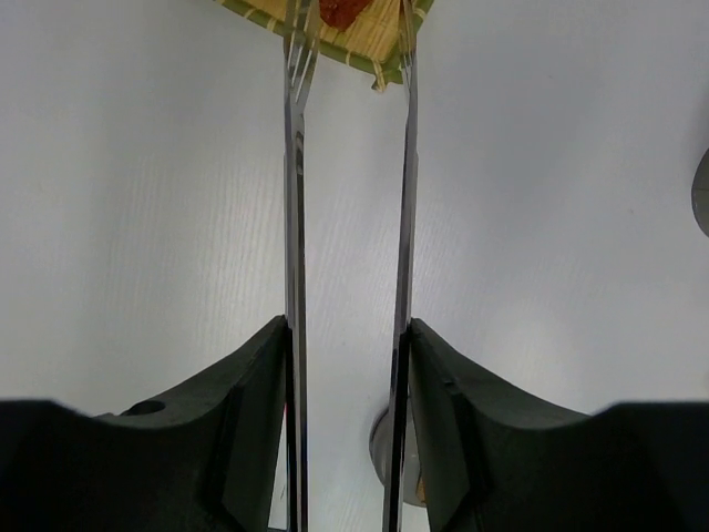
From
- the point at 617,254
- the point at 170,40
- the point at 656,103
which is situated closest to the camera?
the point at 170,40

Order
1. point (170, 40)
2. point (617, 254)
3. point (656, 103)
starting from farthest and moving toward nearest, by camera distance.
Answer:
1. point (617, 254)
2. point (656, 103)
3. point (170, 40)

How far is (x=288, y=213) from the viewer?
12.54 inches

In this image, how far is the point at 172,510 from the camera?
0.196 ft

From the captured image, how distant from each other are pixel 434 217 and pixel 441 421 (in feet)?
0.807

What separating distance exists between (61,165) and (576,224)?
1.249 ft

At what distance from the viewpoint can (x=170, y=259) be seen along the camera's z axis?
0.326 meters

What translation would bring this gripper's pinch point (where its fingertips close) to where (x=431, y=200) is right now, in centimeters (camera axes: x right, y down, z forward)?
(5.7, -7.1, 17.0)

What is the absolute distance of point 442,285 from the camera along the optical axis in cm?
33.8

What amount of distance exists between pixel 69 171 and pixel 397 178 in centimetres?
23.4

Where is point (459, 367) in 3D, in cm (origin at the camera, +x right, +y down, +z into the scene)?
(2.3, 2.2, 9.8)

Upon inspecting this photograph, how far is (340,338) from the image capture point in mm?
348

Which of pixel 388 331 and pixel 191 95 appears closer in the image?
pixel 191 95

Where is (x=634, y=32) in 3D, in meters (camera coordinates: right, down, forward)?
(0.190, -0.162, 0.292)

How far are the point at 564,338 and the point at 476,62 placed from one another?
0.226 m

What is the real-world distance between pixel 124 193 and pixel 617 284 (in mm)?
384

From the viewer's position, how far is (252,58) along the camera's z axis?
28.8 centimetres

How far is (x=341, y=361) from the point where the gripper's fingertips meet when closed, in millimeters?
212

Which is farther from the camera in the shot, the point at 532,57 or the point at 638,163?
the point at 638,163

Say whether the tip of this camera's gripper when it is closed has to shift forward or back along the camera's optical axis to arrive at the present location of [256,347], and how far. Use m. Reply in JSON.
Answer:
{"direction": "back", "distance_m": 0.039}

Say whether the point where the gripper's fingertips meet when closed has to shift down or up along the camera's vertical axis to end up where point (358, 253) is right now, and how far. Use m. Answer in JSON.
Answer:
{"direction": "up", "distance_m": 0.032}

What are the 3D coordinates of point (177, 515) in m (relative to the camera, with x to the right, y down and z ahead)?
(-0.026, 0.035, 0.061)

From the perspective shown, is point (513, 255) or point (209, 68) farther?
point (513, 255)

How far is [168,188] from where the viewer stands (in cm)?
31.1

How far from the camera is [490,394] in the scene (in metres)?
0.082

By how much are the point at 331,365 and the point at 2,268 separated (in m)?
0.261

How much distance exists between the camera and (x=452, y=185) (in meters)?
0.317
